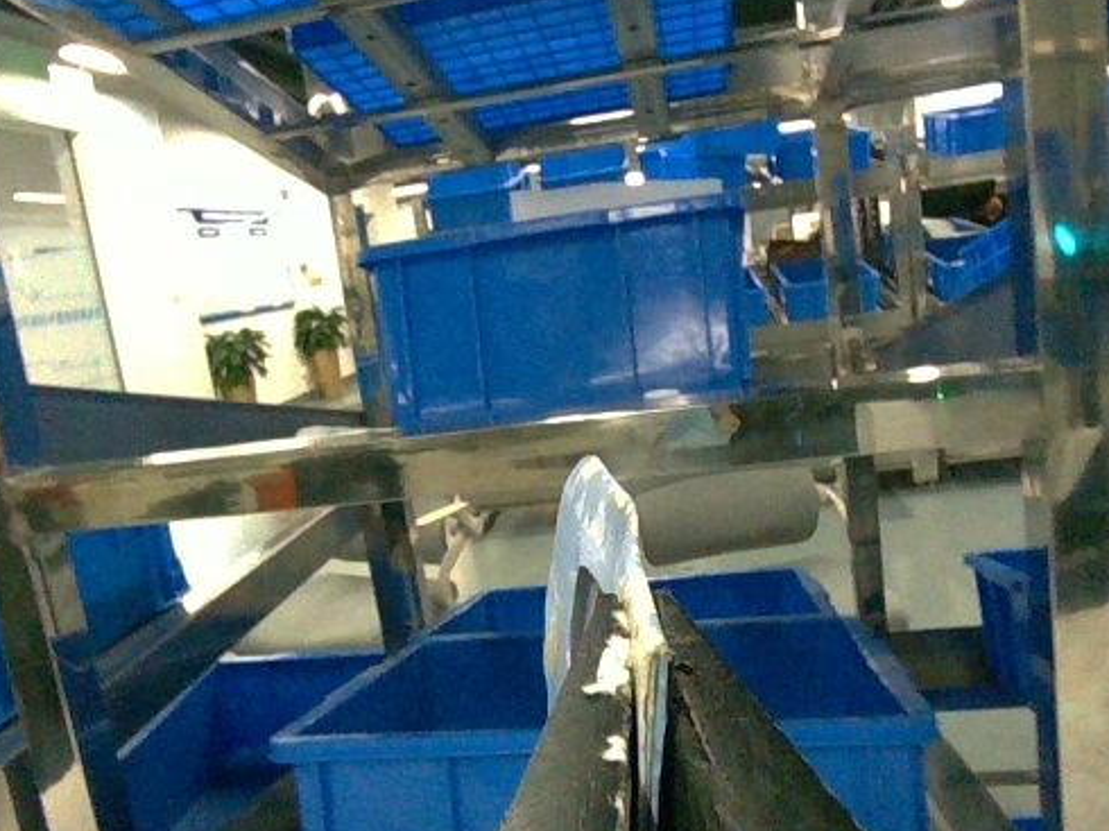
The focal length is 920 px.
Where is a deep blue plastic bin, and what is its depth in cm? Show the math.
Pixel: (487, 311)
Edges: (380, 341), (741, 291)
Apparent size = √((741 - 380)² + (341 - 291)²) = 364 px
Actual size ≈ 33.1 cm
Depth = focal length · actual size / apparent size = 920 · 33.1 / 364 = 83.7 cm
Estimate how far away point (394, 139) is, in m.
1.18
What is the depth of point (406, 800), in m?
0.67
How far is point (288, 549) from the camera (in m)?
1.09
